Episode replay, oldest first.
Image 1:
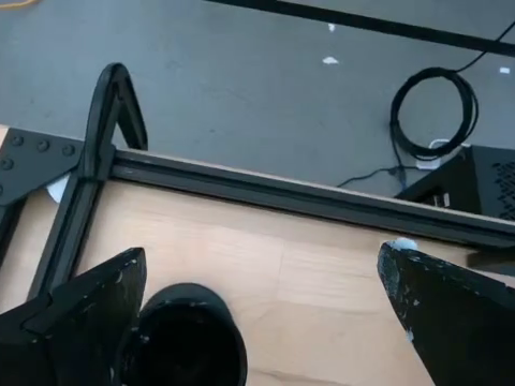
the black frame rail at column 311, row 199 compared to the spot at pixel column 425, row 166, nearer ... black frame rail at column 311, row 199
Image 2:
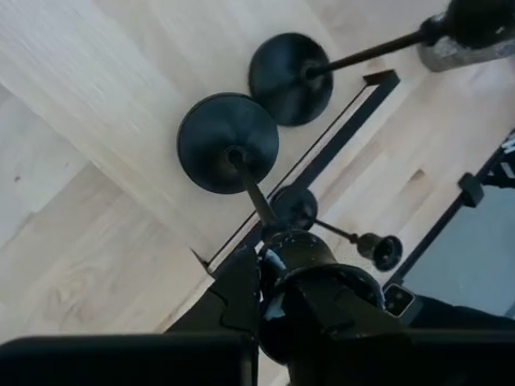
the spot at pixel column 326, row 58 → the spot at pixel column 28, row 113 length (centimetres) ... 28.2
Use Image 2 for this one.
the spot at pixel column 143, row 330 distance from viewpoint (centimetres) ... 39.7
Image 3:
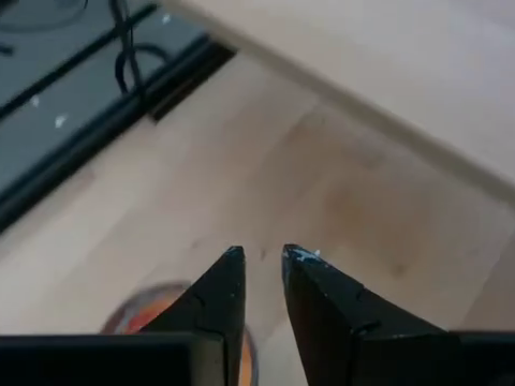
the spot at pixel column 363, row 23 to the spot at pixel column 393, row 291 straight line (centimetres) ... 17.8
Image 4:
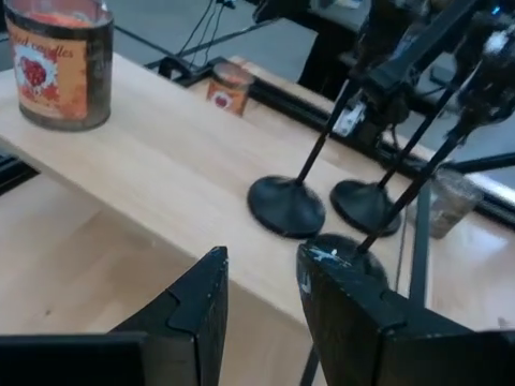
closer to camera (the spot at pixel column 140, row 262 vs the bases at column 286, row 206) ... bases at column 286, row 206
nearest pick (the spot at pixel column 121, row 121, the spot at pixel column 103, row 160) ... spot at pixel column 103, row 160
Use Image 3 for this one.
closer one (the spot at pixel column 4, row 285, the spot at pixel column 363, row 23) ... spot at pixel column 363, row 23
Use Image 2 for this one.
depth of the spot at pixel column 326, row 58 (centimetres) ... 26.9
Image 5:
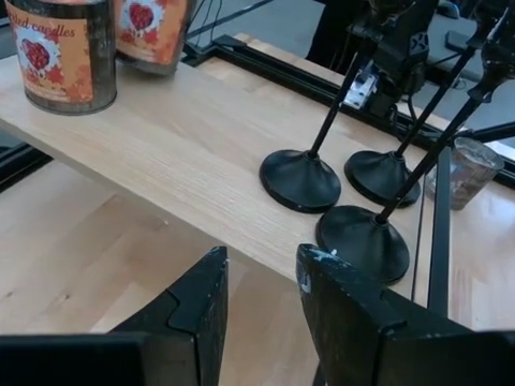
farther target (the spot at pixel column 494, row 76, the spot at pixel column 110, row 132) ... spot at pixel column 110, row 132
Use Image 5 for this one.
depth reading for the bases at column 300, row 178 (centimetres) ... 27.2
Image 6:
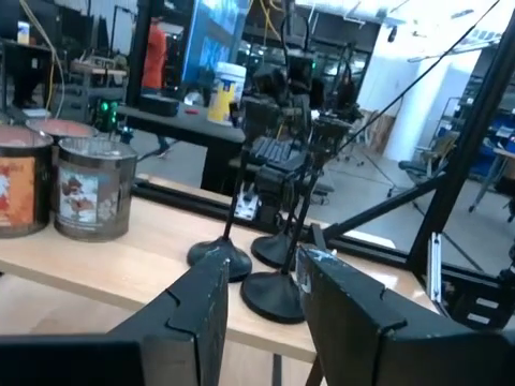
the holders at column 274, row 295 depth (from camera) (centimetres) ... 30.4
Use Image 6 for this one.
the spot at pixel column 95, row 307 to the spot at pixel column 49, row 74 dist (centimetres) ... 428.2
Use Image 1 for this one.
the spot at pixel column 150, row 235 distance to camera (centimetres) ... 25.6
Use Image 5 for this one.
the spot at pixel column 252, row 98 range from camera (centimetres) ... 37.4
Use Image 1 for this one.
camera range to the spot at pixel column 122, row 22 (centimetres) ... 136.2
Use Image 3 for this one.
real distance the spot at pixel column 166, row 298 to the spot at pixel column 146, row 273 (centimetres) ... 2.5
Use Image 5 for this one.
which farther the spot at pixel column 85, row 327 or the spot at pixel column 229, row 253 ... spot at pixel column 85, row 327
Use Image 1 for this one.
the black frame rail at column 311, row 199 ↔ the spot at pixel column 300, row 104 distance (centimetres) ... 111.0
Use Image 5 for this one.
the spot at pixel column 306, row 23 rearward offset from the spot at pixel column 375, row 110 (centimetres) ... 263.6
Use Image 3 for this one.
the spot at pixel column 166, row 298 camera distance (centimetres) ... 23.8
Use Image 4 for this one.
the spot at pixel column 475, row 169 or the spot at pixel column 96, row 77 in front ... spot at pixel column 96, row 77
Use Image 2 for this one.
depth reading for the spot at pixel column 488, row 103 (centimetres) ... 56.5
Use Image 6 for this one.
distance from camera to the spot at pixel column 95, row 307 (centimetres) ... 44.6
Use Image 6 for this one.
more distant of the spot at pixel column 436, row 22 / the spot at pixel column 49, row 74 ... spot at pixel column 436, row 22
